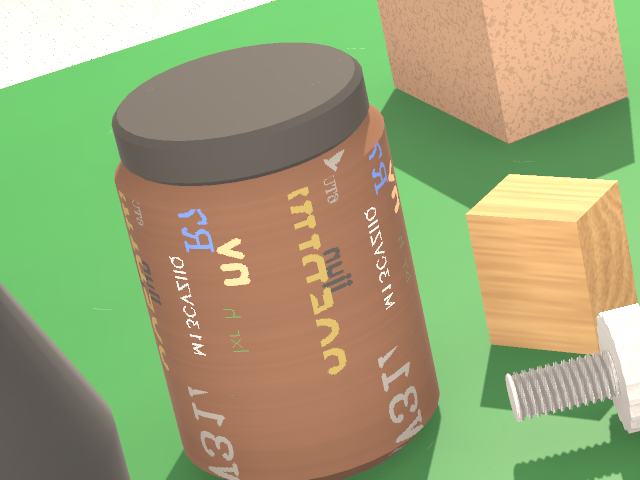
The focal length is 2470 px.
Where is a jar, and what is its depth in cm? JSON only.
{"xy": [275, 263], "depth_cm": 73.8}
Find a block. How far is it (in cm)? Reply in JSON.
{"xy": [551, 260], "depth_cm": 80.9}
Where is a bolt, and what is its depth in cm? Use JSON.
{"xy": [588, 374], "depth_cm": 75.7}
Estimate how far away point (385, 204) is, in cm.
75.7
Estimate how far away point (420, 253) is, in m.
0.916
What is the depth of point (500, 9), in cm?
97.2
